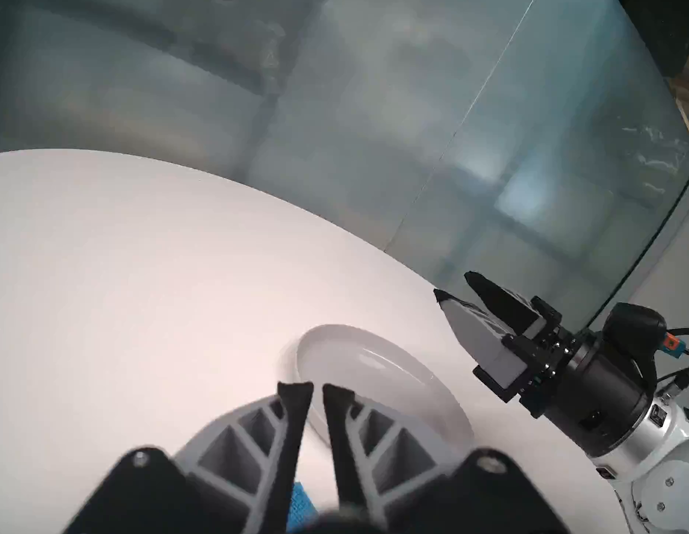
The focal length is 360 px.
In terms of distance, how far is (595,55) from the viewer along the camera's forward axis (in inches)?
38.74

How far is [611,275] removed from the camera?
1.618m

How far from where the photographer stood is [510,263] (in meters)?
1.308

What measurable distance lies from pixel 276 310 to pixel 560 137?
113.3 centimetres

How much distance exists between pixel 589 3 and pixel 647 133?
610 mm

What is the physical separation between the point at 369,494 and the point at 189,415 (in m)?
0.184

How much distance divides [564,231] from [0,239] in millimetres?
1554

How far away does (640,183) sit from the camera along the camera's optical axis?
1360 millimetres

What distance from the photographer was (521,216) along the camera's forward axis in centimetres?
121.1

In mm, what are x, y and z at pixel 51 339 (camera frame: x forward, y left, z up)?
(202, 191, -46)

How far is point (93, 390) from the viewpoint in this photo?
190mm

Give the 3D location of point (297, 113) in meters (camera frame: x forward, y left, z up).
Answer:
(0.830, 0.106, 0.358)

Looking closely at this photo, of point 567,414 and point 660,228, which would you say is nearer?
point 567,414

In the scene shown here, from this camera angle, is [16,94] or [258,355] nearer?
[258,355]

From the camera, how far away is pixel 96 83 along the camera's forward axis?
65.3cm

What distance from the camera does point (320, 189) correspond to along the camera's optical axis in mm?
940

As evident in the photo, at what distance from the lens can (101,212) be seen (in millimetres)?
368

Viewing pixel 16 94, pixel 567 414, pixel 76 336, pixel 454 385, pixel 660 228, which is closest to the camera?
pixel 76 336

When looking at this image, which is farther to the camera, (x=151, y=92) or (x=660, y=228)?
(x=660, y=228)

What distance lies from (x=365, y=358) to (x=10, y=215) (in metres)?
0.381

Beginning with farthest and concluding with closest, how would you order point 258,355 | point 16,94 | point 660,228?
point 660,228 > point 16,94 > point 258,355

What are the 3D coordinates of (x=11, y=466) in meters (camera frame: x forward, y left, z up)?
(0.127, 0.157, -0.093)

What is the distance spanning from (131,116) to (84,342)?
2.239 ft
